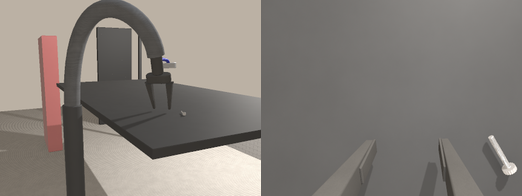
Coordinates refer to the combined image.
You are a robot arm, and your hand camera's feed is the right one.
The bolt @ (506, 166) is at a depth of 16.3 cm.
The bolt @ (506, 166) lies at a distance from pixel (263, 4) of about 29.8 cm.
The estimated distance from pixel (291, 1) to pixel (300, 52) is 5.3 cm.
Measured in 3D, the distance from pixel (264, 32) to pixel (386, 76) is 12.9 cm.
